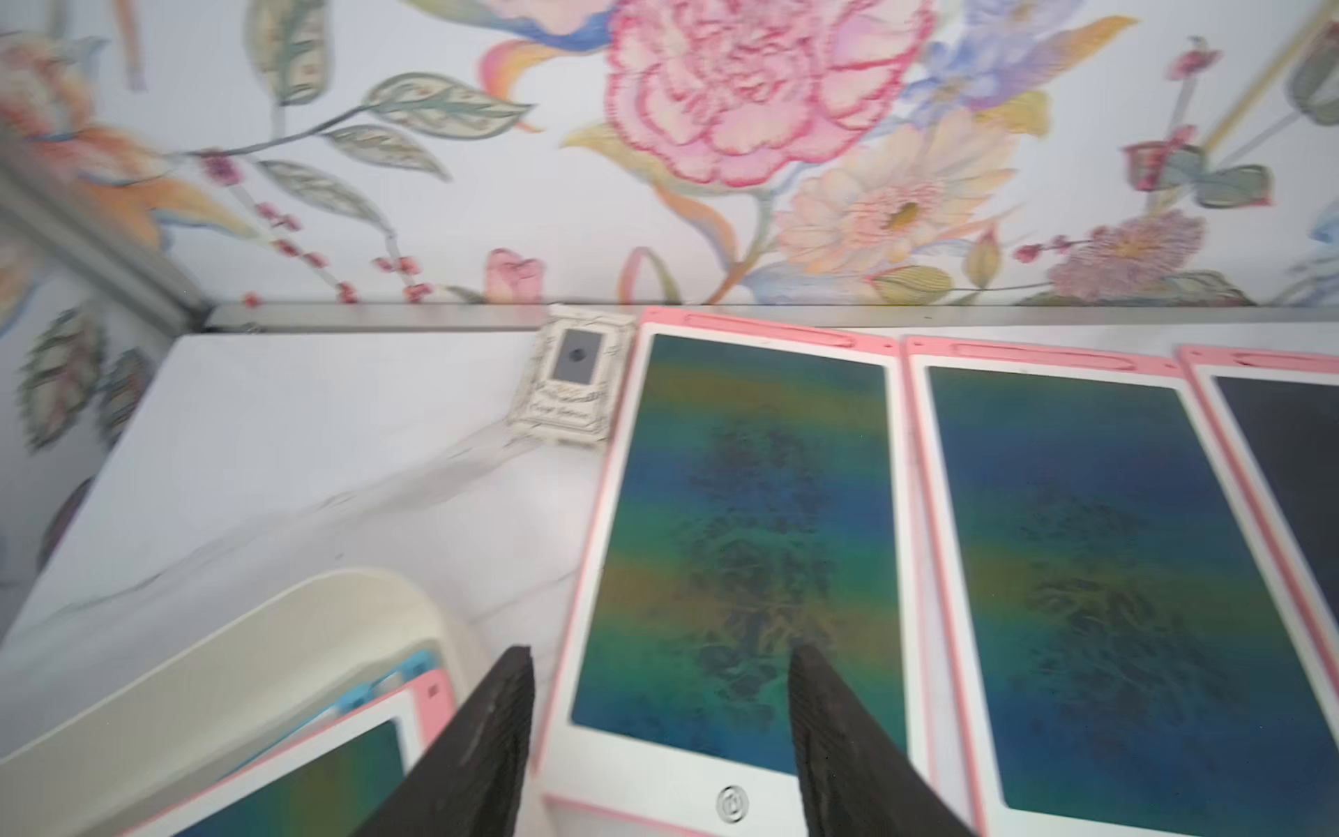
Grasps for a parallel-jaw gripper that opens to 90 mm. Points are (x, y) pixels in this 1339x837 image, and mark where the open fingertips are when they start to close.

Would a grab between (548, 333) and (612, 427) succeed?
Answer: No

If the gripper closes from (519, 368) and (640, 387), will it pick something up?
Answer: Yes

